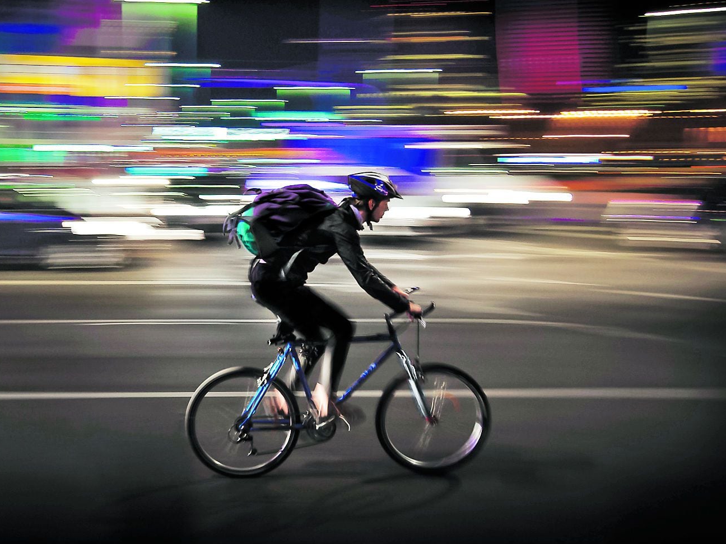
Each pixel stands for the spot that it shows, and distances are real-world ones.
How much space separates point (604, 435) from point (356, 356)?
287 centimetres

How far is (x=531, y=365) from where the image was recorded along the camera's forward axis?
7.47 m

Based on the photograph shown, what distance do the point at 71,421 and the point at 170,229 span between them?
18.1 m

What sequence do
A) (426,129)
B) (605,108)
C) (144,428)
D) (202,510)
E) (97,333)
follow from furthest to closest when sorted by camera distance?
(605,108) → (426,129) → (97,333) → (144,428) → (202,510)

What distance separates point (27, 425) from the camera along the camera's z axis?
18.0ft

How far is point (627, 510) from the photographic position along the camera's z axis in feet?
13.5

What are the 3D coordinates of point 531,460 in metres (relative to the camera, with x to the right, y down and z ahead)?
(0.97, 1.09, 4.86)

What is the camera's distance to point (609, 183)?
35635 mm

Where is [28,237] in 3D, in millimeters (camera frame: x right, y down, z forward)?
(-5634, -590, 14109)

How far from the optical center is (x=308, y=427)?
4.49 meters

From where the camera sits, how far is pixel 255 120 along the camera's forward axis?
5204 cm

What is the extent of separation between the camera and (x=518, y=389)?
6582 mm

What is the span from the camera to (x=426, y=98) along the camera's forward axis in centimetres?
5800

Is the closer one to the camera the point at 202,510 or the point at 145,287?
the point at 202,510

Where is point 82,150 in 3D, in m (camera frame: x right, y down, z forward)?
(-7.97, -3.44, 23.76)

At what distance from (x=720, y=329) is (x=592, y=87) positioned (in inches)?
2469

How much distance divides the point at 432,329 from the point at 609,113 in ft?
194

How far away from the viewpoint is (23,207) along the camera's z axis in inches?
551

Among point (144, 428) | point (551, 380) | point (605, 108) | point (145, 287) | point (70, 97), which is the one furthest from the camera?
point (605, 108)

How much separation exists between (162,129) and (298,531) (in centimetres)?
4514

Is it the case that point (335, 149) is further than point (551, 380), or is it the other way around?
point (335, 149)

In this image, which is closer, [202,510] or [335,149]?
[202,510]

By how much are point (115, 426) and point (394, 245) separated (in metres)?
15.5
